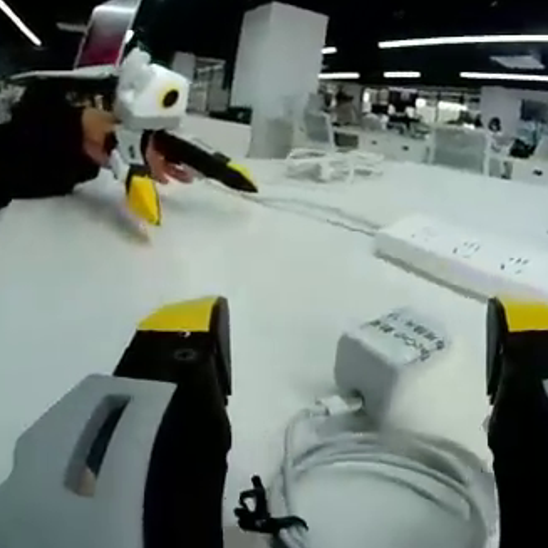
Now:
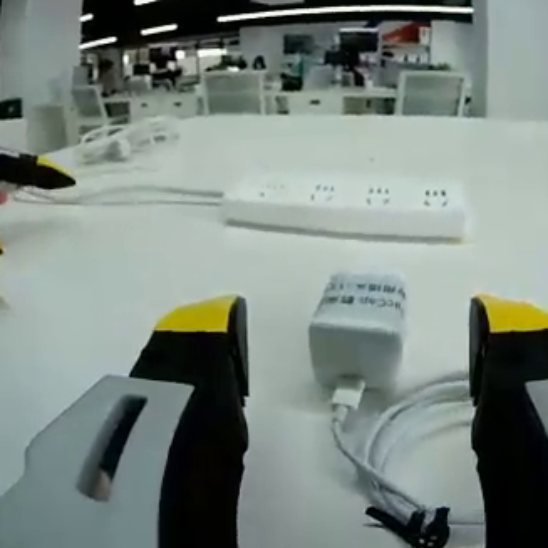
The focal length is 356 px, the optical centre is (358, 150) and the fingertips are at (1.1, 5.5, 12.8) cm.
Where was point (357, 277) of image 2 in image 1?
[415, 316]
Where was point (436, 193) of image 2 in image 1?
out of view
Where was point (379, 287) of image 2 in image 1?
[424, 331]
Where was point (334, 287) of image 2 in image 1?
[389, 316]
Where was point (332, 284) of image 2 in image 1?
[392, 314]
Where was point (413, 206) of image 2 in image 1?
[540, 283]
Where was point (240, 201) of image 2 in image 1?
[389, 237]
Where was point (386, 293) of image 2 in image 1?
[423, 338]
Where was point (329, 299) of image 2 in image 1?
[375, 322]
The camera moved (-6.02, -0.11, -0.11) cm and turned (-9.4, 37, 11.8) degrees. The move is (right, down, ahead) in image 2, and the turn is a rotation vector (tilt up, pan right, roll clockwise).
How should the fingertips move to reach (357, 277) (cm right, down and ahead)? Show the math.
Match in image 1: (415, 316)
Lens distortion: noticeable, but triangulation still works here
With the camera's turn undone = (415, 316) rotated by (9.4, -37, -11.8) degrees = (205, 268)
Disparity in x = 205 − 357 = -152 px
Pixels from centre = 205 − 358 = -153 px
Depth = (focal length × move right − pixels from centre × move ahead) / disparity = (356 × (-6.02) − (-153) × (-0.11)) / (-152) = (-2143.12 − 16.83) / (-152) = -2159.95 / (-152) = 14.2 cm
Right of the camera ≈ 0.0 cm
Down from the camera ≈ 5.3 cm
From the fingertips = (right, down, depth) − fingertips = (0.0, 5.3, 14.2) − (1.1, 5.5, 12.8) = (-1.1, -0.2, 1.4) cm
Is that point where the fingertips would close? maybe
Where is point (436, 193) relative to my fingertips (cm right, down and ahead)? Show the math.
Match in image 1: out of view, so can't triangulate
Depth ≈ 28.7 cm
Right of the camera ≈ 6.4 cm
Down from the camera ≈ 3.6 cm
From the fingertips = (right, down, depth) − fingertips = (6.4, 3.6, 28.7) − (1.1, 5.5, 12.8) = (5.3, -1.9, 15.9) cm
Is that point where the fingertips would close? no
